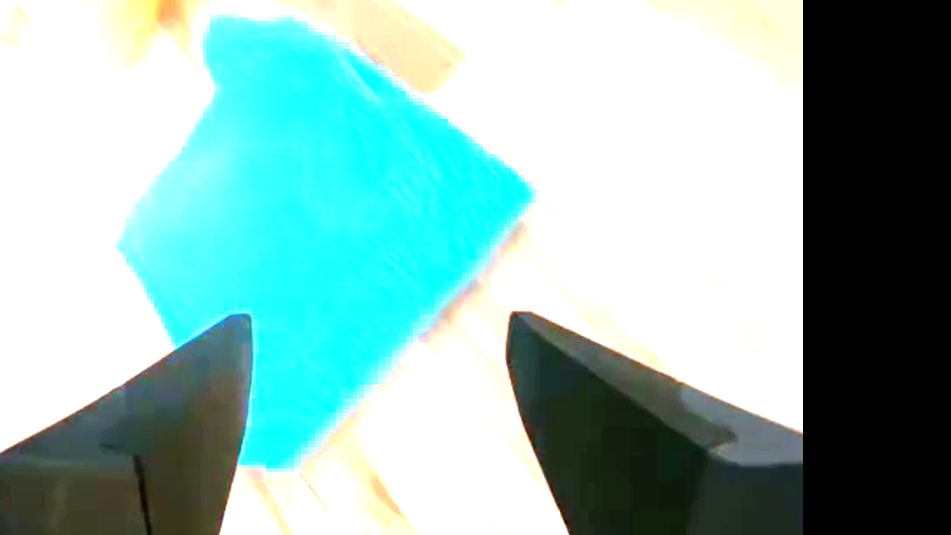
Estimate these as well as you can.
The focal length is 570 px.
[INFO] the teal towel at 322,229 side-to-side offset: 15 mm to the left.
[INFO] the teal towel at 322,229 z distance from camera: 227 mm.
